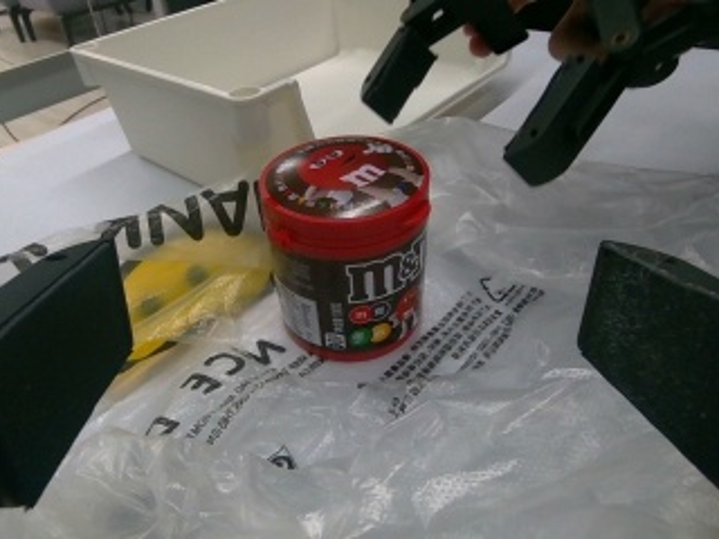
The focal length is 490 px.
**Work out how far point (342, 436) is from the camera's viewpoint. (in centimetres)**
Somewhere near 17.6 cm.

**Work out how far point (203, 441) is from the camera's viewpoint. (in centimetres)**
Somewhere near 17.0 cm.

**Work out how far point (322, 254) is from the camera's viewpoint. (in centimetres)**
Somewhere near 17.0 cm.

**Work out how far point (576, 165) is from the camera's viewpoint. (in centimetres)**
Somewhere near 26.6 cm.

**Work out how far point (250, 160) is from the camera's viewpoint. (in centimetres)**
Somewhere near 26.2 cm.

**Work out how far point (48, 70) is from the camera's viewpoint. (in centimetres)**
Somewhere near 138.5 cm.

